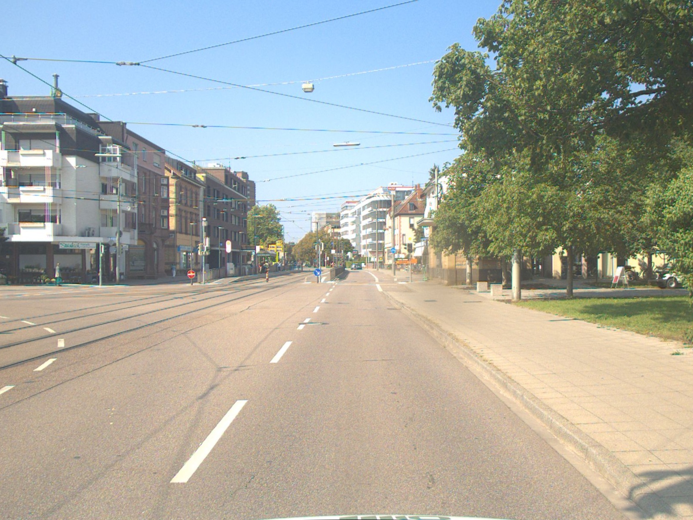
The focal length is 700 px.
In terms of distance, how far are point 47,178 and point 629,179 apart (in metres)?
45.3

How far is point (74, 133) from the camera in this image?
190ft

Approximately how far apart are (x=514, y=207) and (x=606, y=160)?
145 inches

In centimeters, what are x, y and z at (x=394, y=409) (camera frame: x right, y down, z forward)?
(51, 151, 739)

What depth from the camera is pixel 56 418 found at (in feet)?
23.6

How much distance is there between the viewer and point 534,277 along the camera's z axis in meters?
45.7

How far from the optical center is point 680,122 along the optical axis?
1586 centimetres

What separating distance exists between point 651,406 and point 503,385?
2.39m

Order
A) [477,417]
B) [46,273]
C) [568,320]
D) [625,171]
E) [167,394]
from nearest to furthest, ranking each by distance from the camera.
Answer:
[477,417] → [167,394] → [568,320] → [625,171] → [46,273]

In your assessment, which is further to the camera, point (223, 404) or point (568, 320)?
point (568, 320)

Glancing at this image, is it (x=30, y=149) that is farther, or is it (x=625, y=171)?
(x=30, y=149)

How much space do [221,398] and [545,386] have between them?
3.73 meters

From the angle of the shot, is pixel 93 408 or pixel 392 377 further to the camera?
pixel 392 377

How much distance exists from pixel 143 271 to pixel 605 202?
56015mm

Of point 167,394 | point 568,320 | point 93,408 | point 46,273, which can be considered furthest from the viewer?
point 46,273

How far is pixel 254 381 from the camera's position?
9067 mm

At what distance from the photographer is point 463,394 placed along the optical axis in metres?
8.23

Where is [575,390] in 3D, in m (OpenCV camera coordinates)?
(2.53, 1.37, 7.69)

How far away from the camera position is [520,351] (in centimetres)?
1098

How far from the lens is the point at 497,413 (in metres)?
7.27

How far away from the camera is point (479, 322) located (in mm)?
16743

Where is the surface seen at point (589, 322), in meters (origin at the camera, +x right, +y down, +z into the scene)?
(5.32, 1.30, 15.23)

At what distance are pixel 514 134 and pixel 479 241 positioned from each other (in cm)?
2227
